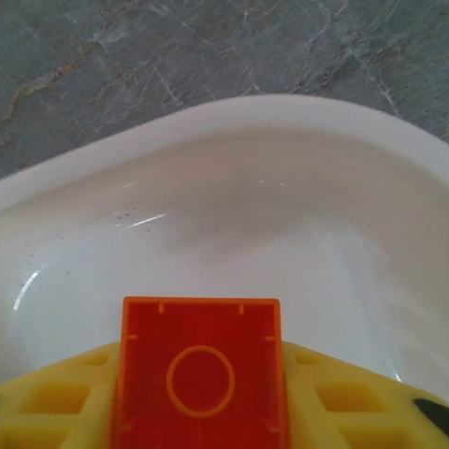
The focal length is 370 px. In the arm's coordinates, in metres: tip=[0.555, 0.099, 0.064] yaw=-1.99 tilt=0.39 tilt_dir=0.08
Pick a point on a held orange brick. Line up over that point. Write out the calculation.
Held orange brick: at (199, 373)
Going straight down, the gripper lands at: (203, 358)
Offset right in the image: about 0.002 m
Offset up in the image: about 0.004 m
Image right, in the arm's axes = (cos(yaw), sin(yaw)) = (cos(-1.99), sin(-1.99)) = (-0.407, -0.913)
Image up, in the arm's axes = (-sin(yaw), cos(yaw)) = (0.913, -0.407)
Move = offset right * image right + offset up * image up = 0.002 * (-0.407, -0.913) + 0.004 * (0.913, -0.407) = (0.003, -0.003) m
Goal = tip + move = (0.555, 0.099) + (0.003, -0.003) = (0.558, 0.096) m
Length of the move = sqrt(0.003^2 + (-0.003)^2) = 0.004 m
Lined up to begin with (within 0.02 m)? 0.004 < 0.02, so yes
